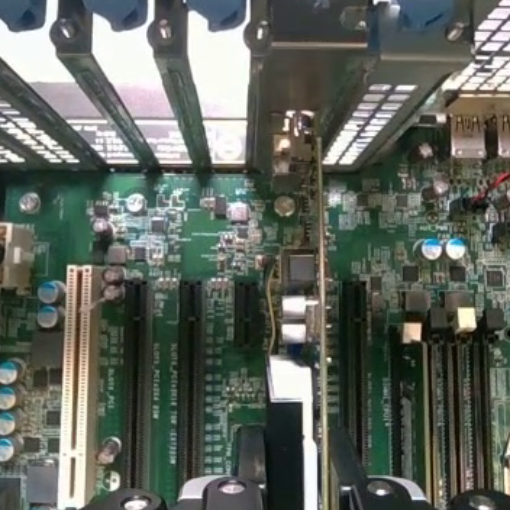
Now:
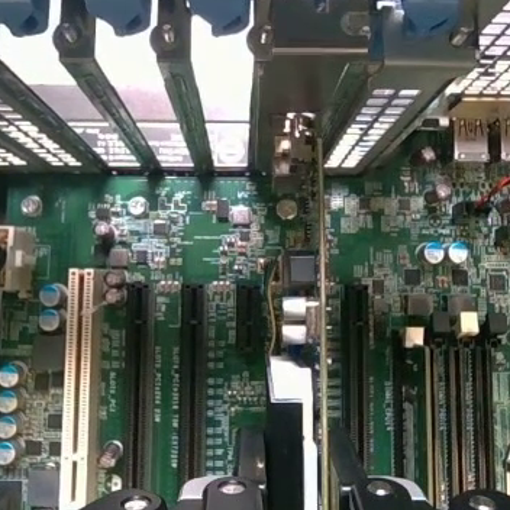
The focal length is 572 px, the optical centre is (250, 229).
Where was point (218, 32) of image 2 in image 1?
[214, 28]
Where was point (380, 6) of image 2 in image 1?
[376, 1]
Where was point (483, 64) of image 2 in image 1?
[479, 60]
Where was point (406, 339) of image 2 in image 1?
[404, 335]
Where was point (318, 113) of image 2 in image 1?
[317, 112]
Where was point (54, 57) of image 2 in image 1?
[51, 52]
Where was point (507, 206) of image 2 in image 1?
[505, 202]
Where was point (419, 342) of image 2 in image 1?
[417, 338]
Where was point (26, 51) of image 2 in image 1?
[24, 47]
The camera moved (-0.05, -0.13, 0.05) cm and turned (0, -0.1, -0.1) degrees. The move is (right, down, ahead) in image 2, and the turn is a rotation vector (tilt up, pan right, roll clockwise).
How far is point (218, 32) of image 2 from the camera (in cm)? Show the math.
Match in image 1: (214, 28)
Lens distortion: small
With the camera's turn undone = (214, 28) rotated by (0, 0.1, 0.1) degrees = (215, 28)
Parallax in y = 28 - 32 = -4 px, too small to triangulate
Depth by eye ≈ 11.5 cm
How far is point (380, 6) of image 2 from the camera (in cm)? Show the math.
Match in image 1: (376, 1)
Lens distortion: small
With the camera's turn undone = (376, 1) rotated by (0, 0.1, 0.1) degrees = (377, 1)
Parallax in y = 1 - 6 = -5 px, too small to triangulate
Depth by eye ≈ 11.7 cm
